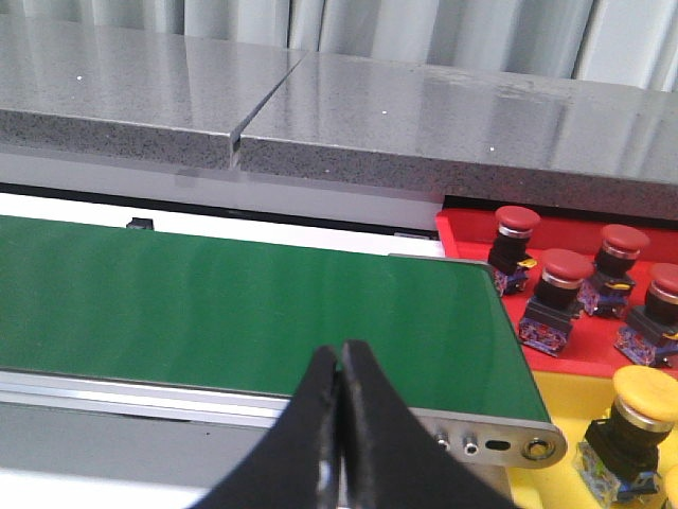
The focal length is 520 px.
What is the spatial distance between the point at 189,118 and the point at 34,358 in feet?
1.149

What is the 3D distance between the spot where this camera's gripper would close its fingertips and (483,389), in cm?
17.7

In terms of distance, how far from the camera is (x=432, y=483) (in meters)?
0.064

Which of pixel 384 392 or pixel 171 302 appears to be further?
pixel 171 302

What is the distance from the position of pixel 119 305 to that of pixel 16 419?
7.4 centimetres

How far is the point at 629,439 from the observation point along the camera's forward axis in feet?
0.909

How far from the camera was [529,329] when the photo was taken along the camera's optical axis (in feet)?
1.334

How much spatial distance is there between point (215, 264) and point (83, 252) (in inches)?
3.41

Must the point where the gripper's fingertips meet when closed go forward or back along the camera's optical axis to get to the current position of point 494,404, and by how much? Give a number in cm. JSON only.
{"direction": "forward", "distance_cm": 14.5}

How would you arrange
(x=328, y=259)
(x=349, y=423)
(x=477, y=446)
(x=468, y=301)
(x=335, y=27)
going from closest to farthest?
(x=349, y=423) < (x=477, y=446) < (x=468, y=301) < (x=328, y=259) < (x=335, y=27)

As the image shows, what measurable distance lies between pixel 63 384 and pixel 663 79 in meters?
1.157

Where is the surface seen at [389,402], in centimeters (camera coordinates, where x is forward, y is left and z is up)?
(8.6, -0.9, -2.6)

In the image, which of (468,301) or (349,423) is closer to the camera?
(349,423)

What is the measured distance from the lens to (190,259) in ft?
1.158

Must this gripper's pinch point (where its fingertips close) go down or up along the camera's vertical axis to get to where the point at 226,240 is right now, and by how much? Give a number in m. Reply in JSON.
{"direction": "up", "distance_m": 0.034}

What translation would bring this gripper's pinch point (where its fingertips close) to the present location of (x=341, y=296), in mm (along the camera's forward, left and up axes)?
(216, -1, -3)

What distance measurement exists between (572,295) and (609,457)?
0.415ft

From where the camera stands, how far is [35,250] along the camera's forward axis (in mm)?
345

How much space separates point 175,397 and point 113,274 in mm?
112

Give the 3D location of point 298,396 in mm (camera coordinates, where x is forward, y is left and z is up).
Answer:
(89, 6, -26)

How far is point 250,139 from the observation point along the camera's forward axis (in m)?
0.519

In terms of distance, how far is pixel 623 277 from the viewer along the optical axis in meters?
0.442

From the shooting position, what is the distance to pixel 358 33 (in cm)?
109.9

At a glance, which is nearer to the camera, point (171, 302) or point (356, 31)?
point (171, 302)

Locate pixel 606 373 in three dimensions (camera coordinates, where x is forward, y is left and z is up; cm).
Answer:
(34.7, -17.9, -8.7)

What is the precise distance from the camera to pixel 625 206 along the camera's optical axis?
0.527 m

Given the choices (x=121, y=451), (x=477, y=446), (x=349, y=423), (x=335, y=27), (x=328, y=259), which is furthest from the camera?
(x=335, y=27)
